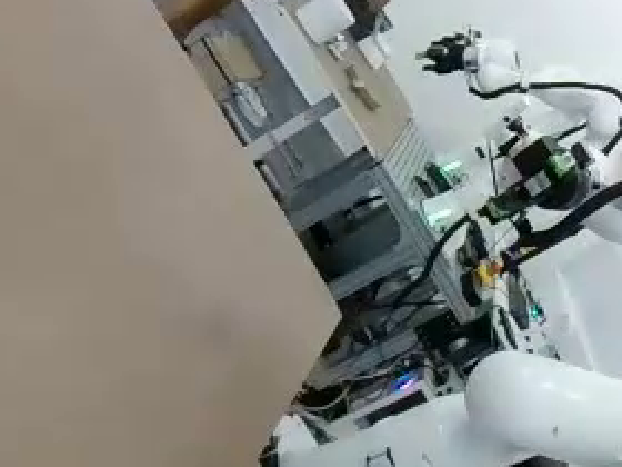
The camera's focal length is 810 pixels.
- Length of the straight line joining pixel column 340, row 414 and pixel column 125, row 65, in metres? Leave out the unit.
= 2.145
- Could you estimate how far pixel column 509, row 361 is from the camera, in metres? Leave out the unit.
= 0.882
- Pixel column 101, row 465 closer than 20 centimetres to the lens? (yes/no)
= No
